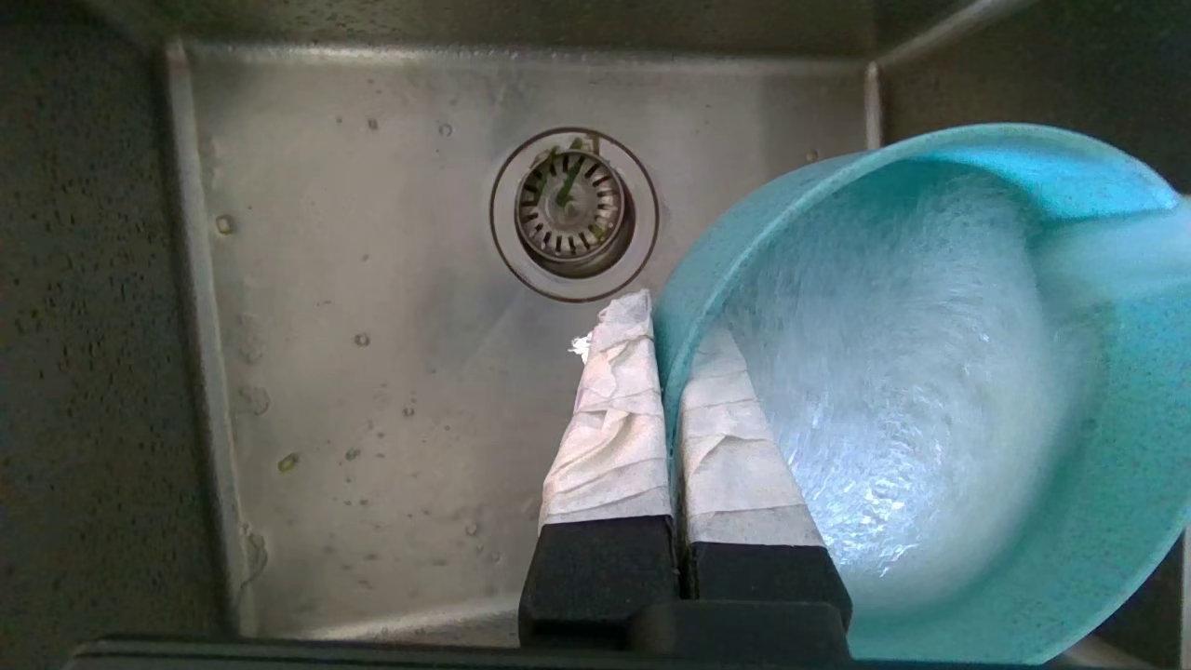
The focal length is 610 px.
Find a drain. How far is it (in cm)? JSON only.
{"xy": [572, 229], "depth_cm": 40.5}
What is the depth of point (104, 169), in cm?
27.9
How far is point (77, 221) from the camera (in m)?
0.258
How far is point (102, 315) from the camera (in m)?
0.270
